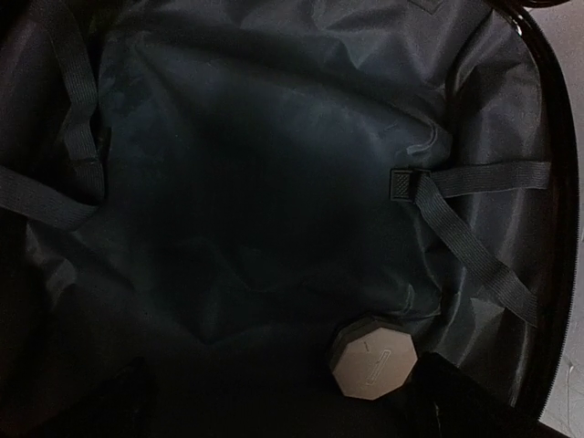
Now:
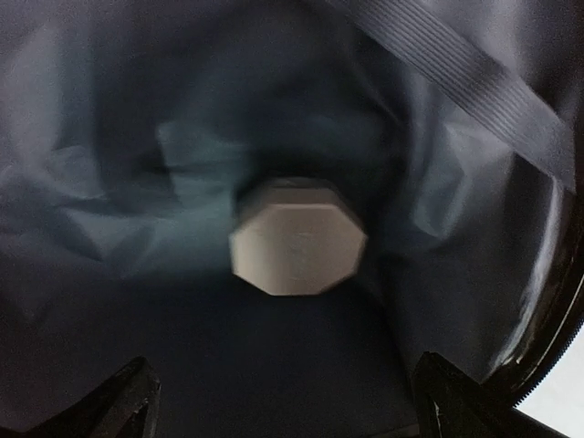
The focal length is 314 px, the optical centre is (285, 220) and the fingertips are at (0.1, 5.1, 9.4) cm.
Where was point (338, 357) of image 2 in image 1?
out of view
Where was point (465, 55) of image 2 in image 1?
[489, 260]
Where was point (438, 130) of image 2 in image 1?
[465, 299]
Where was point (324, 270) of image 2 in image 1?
[387, 381]
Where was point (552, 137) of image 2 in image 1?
[526, 301]
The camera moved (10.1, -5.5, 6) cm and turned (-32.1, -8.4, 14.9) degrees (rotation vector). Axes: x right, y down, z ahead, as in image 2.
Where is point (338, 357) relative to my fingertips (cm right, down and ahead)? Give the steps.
In image 1: out of view, so can't triangulate
Depth by eye ~ 15.6 cm
Right of the camera ~ 2.8 cm
Down from the camera ~ 7.3 cm
Offset = (right, down, depth) - fingertips = (2.8, 7.3, 15.6) - (0.1, 5.1, 9.4) = (2.7, 2.2, 6.2) cm
Between the fingers? no
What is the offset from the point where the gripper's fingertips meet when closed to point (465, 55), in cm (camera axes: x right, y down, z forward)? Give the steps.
In image 1: (489, 260)
Lens distortion: too large to triangulate
Depth by eye ~ 8.9 cm
Right of the camera ~ 6.4 cm
Down from the camera ~ -5.9 cm
Offset = (right, down, depth) - fingertips = (6.4, -5.9, 8.9) - (0.1, 5.1, 9.4) = (6.3, -11.0, -0.5) cm
Between the fingers? no
